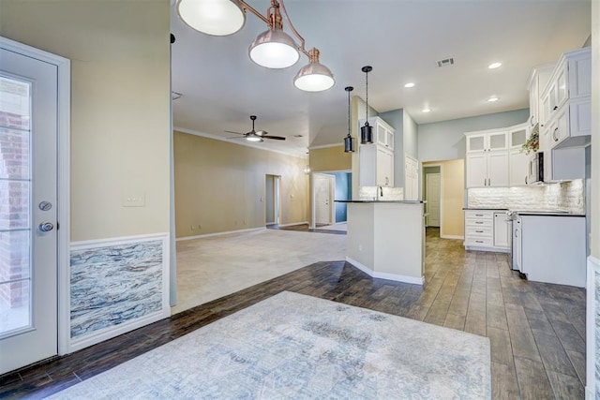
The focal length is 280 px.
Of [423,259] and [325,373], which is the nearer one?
[325,373]

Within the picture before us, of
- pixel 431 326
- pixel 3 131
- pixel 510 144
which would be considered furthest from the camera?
pixel 510 144

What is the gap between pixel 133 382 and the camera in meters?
1.73

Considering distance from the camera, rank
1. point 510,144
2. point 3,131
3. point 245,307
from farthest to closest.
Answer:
1. point 510,144
2. point 245,307
3. point 3,131

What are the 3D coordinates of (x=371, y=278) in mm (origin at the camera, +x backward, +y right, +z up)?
(-3889, 1006, -1104)

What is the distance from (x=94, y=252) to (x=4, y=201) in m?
0.64

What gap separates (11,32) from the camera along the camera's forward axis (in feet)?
5.88

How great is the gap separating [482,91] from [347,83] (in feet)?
8.42

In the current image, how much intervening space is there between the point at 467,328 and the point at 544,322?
77 centimetres

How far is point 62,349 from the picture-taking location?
2031 mm

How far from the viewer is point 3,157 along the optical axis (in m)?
1.79

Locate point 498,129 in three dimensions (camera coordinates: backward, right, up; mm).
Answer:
(-5973, 4270, 1514)

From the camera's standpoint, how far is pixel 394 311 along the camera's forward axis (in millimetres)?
2760

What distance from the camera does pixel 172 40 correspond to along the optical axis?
3.10m

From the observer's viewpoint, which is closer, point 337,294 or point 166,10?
point 166,10

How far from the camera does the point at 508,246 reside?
5566 millimetres

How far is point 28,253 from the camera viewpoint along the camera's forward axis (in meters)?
1.90

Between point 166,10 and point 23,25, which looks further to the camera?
point 166,10

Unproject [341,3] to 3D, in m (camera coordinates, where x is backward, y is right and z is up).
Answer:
(-2.83, 0.43, 2.01)

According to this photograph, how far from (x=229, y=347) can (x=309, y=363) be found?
2.10ft

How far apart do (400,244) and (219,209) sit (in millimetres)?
6196

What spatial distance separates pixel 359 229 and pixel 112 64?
3.67 meters

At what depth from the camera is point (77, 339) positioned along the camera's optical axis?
6.91 feet
